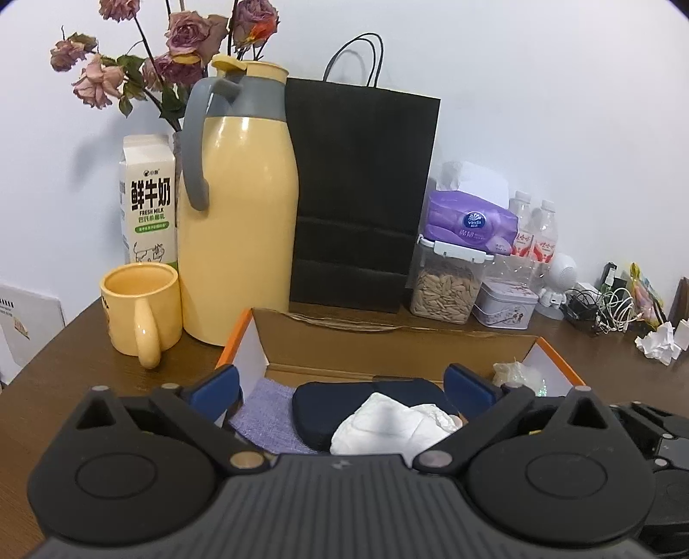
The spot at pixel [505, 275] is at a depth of 55.1 cm.
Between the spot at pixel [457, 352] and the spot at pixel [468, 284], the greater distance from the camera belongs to the spot at pixel [468, 284].
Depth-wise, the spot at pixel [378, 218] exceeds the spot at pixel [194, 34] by 19.7 cm.
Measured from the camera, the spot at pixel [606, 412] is 6.4 cm away.
